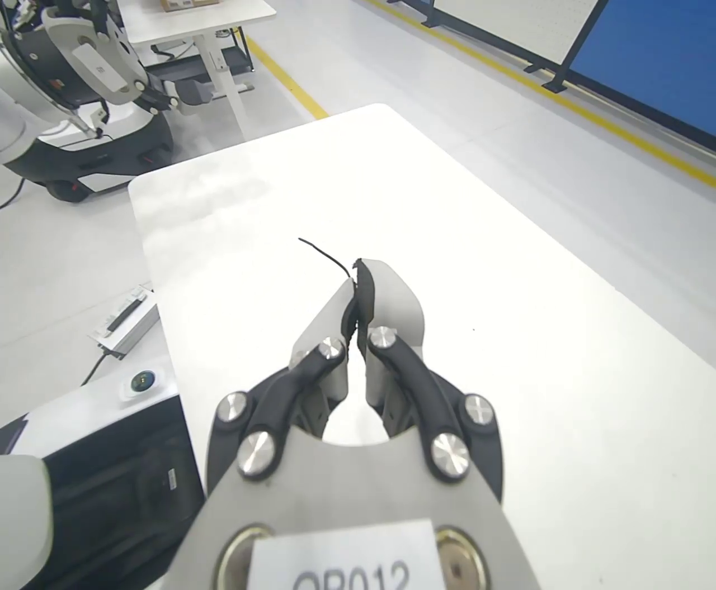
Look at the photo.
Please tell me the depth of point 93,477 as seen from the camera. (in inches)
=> Around 20.8 in.
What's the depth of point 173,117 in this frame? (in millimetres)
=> Point 173,117 sits about 1584 mm away.
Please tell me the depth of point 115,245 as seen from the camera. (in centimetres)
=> The depth is 109.1 cm.
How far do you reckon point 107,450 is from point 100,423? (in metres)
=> Close to 0.063 m.
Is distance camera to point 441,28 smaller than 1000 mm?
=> no
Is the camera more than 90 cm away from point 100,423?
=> no
